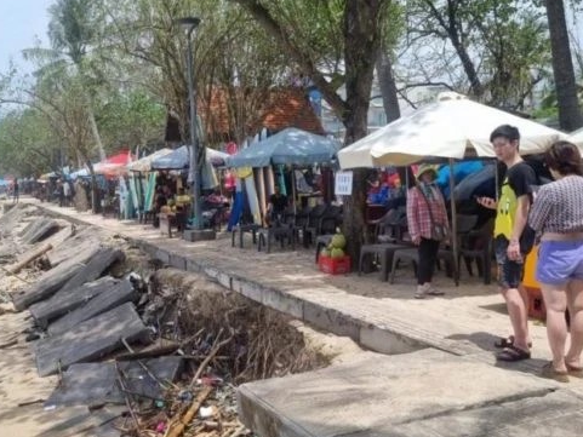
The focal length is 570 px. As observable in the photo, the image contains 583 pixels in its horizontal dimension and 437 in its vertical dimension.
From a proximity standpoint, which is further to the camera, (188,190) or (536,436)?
(188,190)

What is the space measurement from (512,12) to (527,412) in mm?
16941

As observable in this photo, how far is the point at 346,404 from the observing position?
342 cm

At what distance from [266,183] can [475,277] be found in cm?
667

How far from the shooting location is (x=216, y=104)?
2189cm

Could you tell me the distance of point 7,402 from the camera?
684cm

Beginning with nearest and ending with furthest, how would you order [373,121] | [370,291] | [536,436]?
[536,436]
[370,291]
[373,121]

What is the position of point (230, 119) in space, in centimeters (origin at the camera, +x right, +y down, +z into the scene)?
(-217, -354, 2018)

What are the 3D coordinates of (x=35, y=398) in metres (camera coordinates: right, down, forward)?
(-3.14, 2.22, 6.84)

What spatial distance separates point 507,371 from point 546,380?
0.27m

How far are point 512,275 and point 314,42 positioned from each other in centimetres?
1257

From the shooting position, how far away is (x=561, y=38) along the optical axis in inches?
404

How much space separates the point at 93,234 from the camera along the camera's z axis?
17.2 metres

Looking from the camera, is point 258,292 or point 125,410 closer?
point 125,410

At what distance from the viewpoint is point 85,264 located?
480 inches

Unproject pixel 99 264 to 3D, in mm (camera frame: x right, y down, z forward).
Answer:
(-4033, 969, 11802)

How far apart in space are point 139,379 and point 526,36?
1715 cm

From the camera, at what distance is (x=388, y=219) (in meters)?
9.42

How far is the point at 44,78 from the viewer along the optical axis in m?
30.2

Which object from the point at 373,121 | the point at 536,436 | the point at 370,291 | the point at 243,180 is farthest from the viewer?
the point at 373,121

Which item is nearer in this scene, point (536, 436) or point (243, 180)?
point (536, 436)

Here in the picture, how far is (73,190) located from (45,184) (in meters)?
14.3

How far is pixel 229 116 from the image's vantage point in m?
20.4
